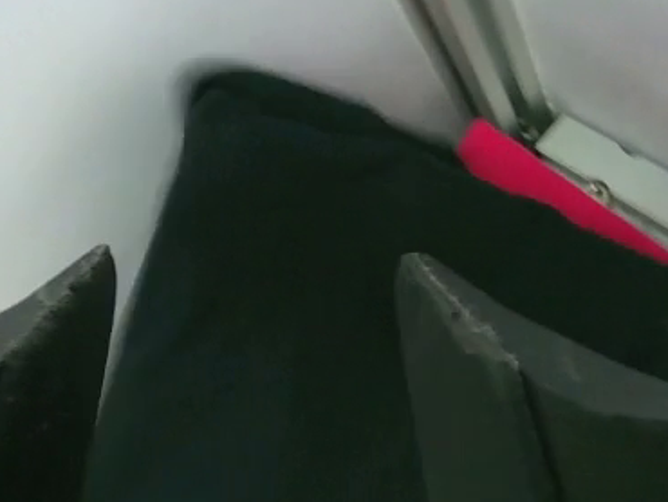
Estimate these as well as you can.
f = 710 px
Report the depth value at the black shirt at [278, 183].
Approx. 22.6 cm
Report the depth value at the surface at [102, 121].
Approx. 22.0 cm
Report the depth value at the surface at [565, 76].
Approx. 30.6 cm
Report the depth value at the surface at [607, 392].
Approx. 8.1 cm
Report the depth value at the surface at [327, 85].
Approx. 27.6 cm
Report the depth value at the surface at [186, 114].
Approx. 24.0 cm
